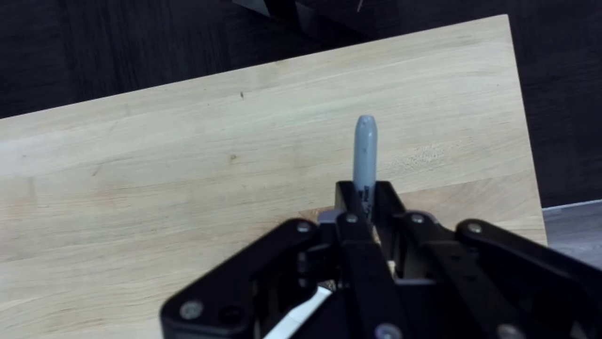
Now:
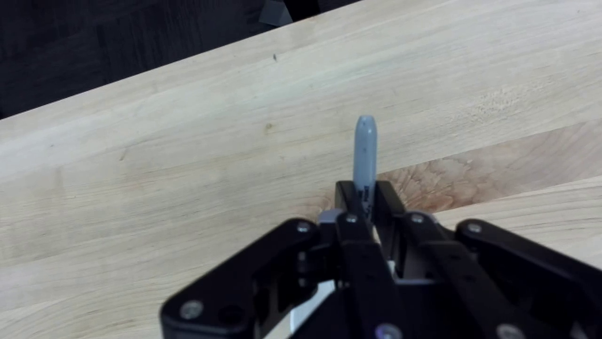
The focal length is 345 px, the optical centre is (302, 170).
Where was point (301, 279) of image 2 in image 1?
on the gripper
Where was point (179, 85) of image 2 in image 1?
[152, 111]
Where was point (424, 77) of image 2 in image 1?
hidden
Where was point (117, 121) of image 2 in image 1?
[90, 138]
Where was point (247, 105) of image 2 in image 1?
[215, 136]
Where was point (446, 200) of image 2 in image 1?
hidden
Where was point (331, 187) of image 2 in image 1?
[285, 215]
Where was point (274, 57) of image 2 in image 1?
[242, 95]
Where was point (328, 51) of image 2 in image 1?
[290, 95]
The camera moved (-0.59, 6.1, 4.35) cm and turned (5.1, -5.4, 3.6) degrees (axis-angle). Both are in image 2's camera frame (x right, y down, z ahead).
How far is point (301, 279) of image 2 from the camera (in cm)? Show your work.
Same point in image 1: it moves with the camera, so can't triangulate
Depth by eye ≈ 12.2 cm
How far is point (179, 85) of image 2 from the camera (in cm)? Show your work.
Same point in image 1: (152, 111)
Lens distortion: small
Corrected for the turn = (152, 111) rotated by (-5.1, 5.4, -3.6) degrees = (188, 152)
Parallax in y = 152 - 85 = 67 px
Pixels from centre = 152 - 170 = -18 px
Depth = (focal length * move down - pixels from centre * move ahead) / parallax = (345 * 6.1 - (-18) * 4.35) / 67 = (2104.5 - (-78.3)) / 67 = 2182.8 / 67 = 32.6 cm
